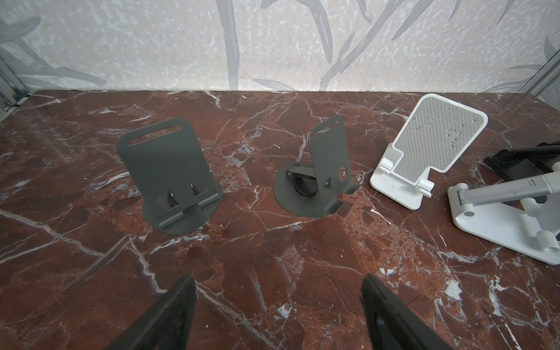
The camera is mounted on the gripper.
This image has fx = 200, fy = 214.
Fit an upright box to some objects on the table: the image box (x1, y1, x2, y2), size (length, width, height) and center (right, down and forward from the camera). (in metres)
- dark gray phone stand: [117, 118, 223, 235]; [0.075, 0.053, 0.096]; [-0.099, 0.012, 0.184] m
- dark gray phone stand: [274, 115, 360, 218]; [0.091, 0.070, 0.091]; [0.041, -0.007, 0.221] m

